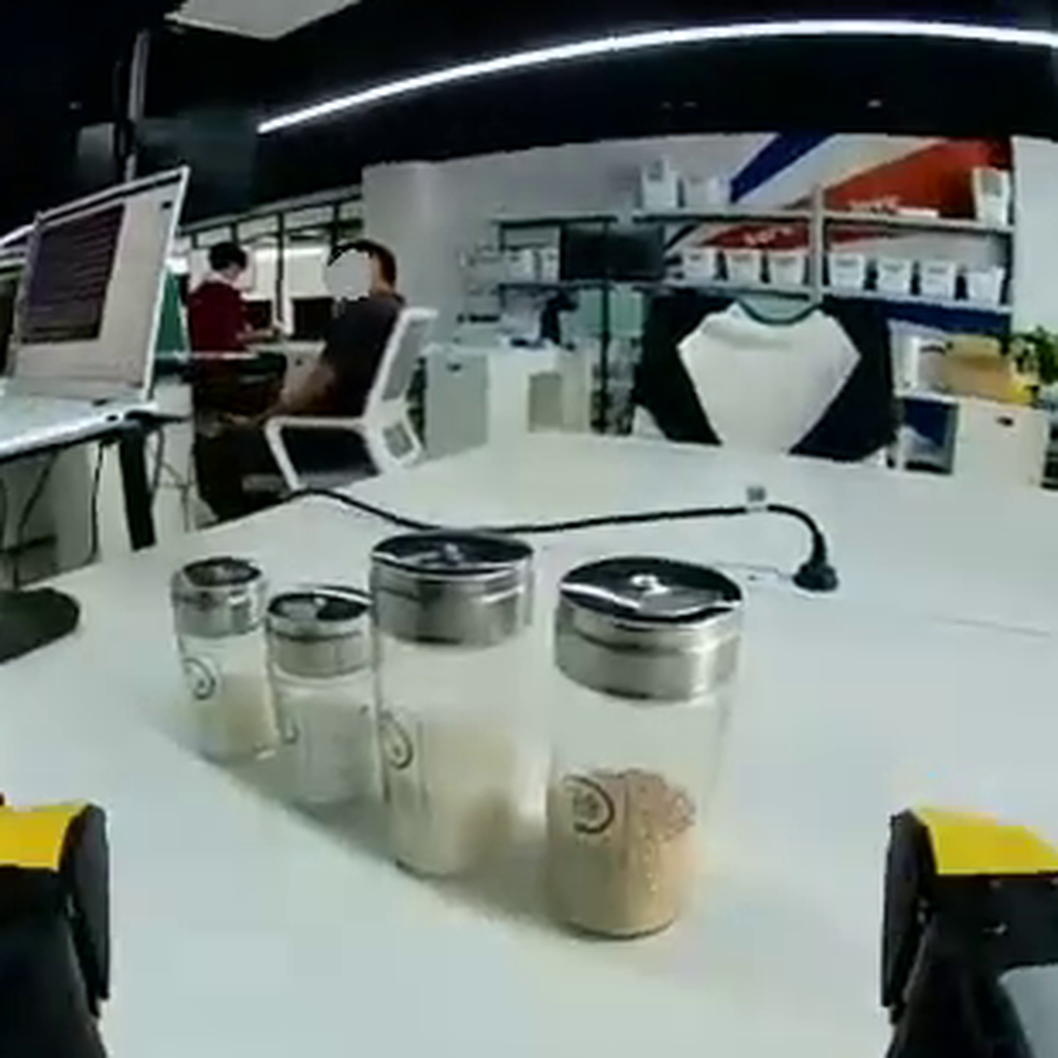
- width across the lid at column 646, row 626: 2.0 inches.
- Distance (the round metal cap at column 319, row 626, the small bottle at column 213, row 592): 2.5 inches.
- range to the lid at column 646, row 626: 7.5 inches.
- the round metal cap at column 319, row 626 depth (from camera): 10.3 inches.
